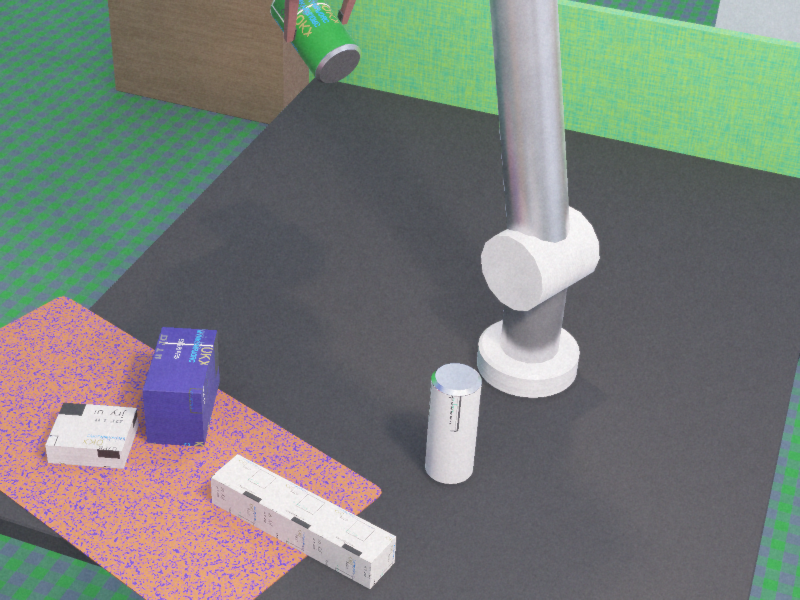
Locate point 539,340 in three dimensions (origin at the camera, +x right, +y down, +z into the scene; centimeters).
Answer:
(16.4, 4.8, 156.1)

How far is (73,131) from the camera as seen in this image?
3.919m

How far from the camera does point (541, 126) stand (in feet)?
4.678

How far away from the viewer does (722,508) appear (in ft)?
4.740

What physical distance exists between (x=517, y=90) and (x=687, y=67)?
0.683 m

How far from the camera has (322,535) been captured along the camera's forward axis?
1331 millimetres

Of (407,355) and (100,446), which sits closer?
(100,446)

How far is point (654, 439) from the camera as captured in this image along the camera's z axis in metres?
1.532

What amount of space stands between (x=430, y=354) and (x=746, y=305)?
440 millimetres

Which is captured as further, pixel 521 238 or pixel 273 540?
pixel 521 238

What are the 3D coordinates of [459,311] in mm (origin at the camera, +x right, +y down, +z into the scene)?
(77, 15, 1718)

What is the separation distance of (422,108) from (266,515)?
0.979 meters

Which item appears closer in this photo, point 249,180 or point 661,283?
point 661,283

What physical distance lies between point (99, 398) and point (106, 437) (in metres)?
0.105

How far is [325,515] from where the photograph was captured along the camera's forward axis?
1354mm

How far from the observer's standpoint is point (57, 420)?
4.825 ft

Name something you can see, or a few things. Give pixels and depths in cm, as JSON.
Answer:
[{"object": "box", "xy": [92, 435], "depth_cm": 145.3}]

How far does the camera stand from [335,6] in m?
2.160
